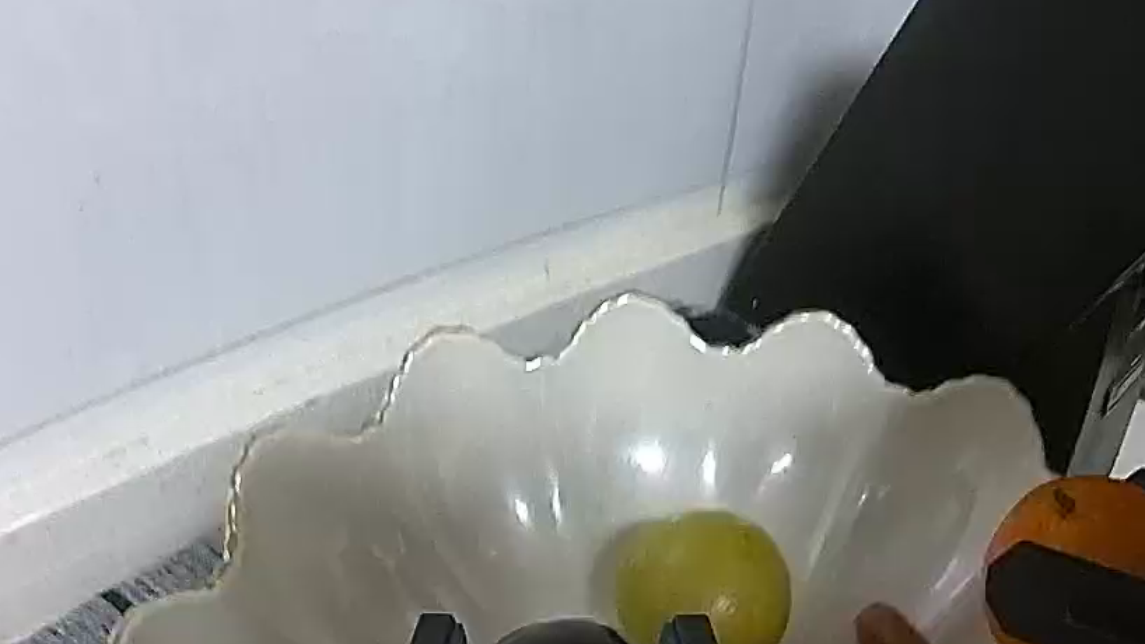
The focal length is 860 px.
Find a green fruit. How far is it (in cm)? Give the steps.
Position in the image: (714, 566)
Edges: (617, 562), (789, 612)
Span in the image = sqrt((789 - 617)^2 + (612 - 562)^2) = 179 px
Physical span ≈ 4.8 cm
Distance from the camera = focal length * physical span / span in the image = 860 * 4.8 / 179 = 23.1 cm
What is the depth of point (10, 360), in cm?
20.8
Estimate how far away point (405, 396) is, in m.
0.237
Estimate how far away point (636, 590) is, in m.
0.220
